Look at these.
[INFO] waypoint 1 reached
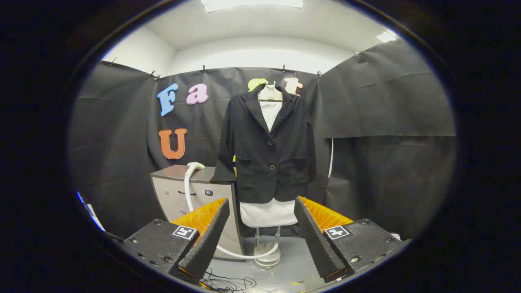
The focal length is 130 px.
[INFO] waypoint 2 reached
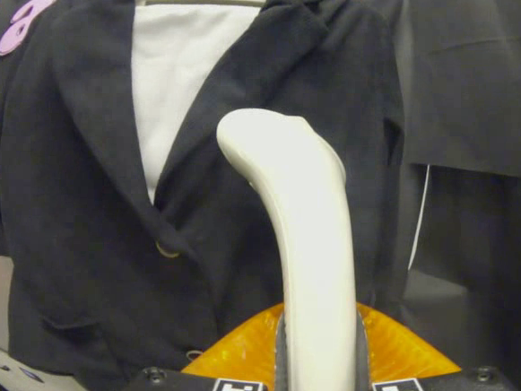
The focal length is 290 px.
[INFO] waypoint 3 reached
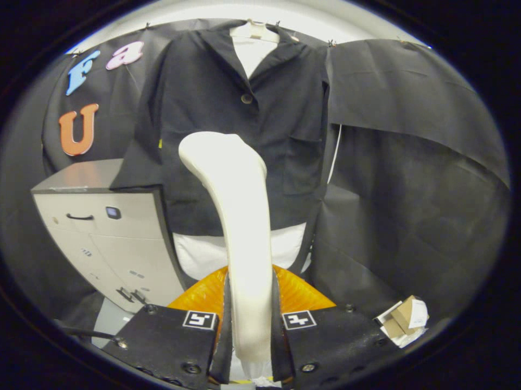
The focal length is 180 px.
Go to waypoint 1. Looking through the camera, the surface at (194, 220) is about 84 millimetres away.
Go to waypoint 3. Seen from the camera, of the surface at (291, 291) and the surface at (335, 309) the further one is the surface at (291, 291).
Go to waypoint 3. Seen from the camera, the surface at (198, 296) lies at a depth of 82 millimetres.
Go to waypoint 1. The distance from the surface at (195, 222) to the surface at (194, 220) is 3 millimetres.
